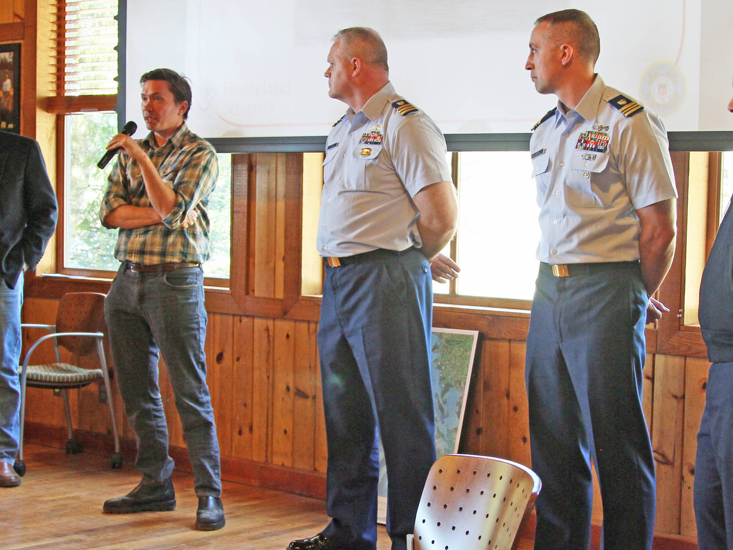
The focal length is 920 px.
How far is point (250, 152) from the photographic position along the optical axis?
3.95m

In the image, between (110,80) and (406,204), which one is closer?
(406,204)

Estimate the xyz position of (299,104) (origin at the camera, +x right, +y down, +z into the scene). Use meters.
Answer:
(-0.28, -0.71, 3.82)

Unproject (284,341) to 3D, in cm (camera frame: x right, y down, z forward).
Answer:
(-36, 29, 401)

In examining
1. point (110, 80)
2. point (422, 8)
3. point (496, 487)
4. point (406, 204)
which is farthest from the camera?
point (110, 80)

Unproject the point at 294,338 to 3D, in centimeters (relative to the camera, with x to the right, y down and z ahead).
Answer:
(-31, 28, 398)

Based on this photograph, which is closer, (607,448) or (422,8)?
(607,448)

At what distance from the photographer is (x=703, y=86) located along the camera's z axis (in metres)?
2.92

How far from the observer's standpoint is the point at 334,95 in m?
3.03

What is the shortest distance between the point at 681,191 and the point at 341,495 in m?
1.53

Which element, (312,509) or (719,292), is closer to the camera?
(719,292)

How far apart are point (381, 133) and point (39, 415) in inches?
117

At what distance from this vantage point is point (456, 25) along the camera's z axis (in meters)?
3.41

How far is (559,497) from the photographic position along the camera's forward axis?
249 centimetres

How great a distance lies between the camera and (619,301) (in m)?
2.36

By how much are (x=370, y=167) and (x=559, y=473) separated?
1.09 m

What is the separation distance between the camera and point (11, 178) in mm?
3997

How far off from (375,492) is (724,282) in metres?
1.50

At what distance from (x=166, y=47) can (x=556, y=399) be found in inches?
103

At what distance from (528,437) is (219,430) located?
1.54m

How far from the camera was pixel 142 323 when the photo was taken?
11.6 feet

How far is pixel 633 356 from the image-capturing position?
2375 mm

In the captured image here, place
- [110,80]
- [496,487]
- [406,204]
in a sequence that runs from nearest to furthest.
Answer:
1. [496,487]
2. [406,204]
3. [110,80]
